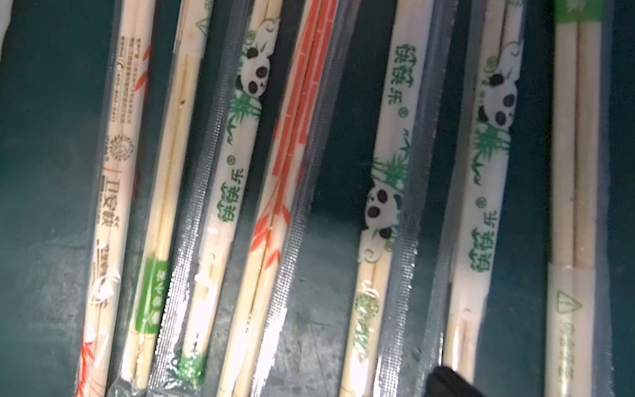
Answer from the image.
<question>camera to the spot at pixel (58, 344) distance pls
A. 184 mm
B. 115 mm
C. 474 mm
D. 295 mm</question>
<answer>A</answer>
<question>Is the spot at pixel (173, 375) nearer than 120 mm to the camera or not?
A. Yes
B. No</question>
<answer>B</answer>
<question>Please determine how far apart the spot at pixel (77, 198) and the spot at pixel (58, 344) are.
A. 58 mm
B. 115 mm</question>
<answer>A</answer>
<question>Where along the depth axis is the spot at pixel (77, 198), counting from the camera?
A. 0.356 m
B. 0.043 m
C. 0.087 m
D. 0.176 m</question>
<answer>D</answer>
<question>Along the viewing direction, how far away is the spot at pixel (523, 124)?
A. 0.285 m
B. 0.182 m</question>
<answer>B</answer>
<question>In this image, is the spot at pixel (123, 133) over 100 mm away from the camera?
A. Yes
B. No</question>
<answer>A</answer>
